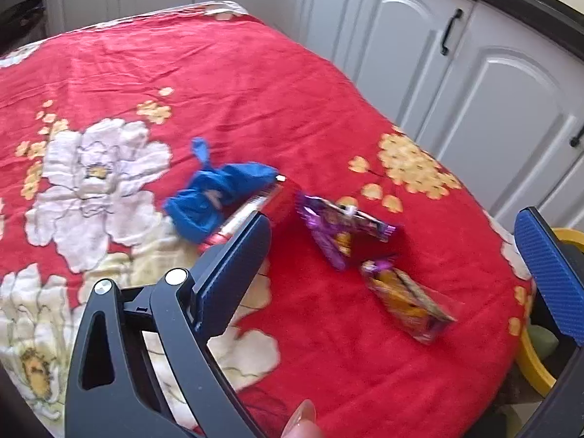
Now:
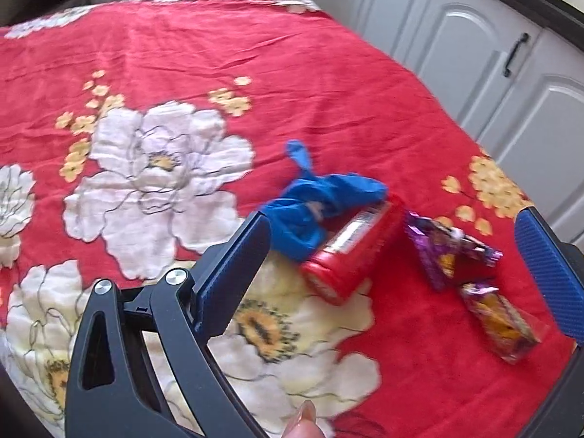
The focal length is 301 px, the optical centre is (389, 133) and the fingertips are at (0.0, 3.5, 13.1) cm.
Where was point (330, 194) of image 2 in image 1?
[223, 182]
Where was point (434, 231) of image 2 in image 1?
[327, 210]
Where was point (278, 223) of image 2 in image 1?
[179, 211]
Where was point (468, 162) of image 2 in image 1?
[378, 140]
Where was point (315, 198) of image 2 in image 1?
[211, 186]
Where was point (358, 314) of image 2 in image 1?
[256, 292]
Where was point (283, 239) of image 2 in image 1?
[185, 225]
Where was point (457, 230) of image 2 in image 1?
[351, 208]
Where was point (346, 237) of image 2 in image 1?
[236, 219]
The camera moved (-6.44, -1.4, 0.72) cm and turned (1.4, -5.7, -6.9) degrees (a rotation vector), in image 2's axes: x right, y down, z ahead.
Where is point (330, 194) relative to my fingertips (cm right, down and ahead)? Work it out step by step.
Same point in image 1: (223, 182)
Lens distortion: too large to triangulate
Estimated depth: about 19.4 cm
Right of the camera = (x - centre x) * depth / focal length = (330 - 389) * 19.4 / 301 = -3.8 cm
Down from the camera = (y - centre y) * depth / focal length = (194 - 133) * 19.4 / 301 = 3.9 cm
Offset = (right, down, depth) - fingertips = (-3.8, 3.9, 19.4) - (0.0, 3.5, 13.1) = (-3.8, 0.4, 6.3) cm
Would closing now pinch that exact spot? no
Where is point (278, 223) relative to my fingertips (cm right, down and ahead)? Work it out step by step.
Same point in image 1: (179, 211)
Lens distortion: too large to triangulate
Estimated depth: about 16.7 cm
Right of the camera: about -6.7 cm
Down from the camera: about 5.4 cm
Offset = (right, down, depth) - fingertips = (-6.7, 5.4, 16.7) - (0.0, 3.5, 13.1) = (-6.7, 1.9, 3.6) cm
Would closing now pinch that exact spot? no
